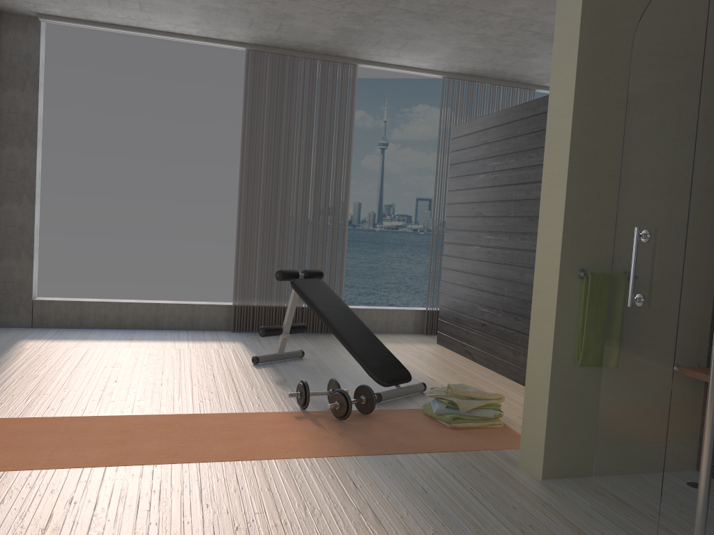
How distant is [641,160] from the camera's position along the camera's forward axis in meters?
2.34

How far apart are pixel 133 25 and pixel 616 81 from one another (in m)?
4.37

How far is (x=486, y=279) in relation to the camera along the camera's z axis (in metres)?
5.24

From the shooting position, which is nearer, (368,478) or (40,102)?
(368,478)

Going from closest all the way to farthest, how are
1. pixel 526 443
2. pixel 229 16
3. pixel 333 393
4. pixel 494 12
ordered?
pixel 526 443, pixel 333 393, pixel 494 12, pixel 229 16

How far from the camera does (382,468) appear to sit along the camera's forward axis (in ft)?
9.33

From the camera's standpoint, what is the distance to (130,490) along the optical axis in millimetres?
2457

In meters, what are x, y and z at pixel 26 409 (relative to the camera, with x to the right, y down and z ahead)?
(-1.79, 0.77, 3.35)

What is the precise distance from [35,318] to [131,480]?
3.69m

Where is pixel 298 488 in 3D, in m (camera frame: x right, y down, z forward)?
(-0.24, 0.92, 2.57)

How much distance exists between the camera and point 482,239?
17.5 ft

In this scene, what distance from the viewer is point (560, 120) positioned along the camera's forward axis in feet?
9.21

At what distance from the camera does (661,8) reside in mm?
2279

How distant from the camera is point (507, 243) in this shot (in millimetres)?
4931

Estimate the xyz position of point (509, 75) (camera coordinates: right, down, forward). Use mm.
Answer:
(1572, -1982, 6380)

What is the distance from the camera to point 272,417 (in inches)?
137

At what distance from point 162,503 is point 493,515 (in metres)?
1.28

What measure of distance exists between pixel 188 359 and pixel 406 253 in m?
31.2

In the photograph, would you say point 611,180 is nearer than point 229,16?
Yes

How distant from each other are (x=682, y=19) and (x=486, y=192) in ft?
10.3

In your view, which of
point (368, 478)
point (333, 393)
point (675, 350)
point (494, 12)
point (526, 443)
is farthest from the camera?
point (494, 12)

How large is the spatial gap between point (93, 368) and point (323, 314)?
1.65m

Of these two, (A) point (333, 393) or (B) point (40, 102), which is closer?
(A) point (333, 393)
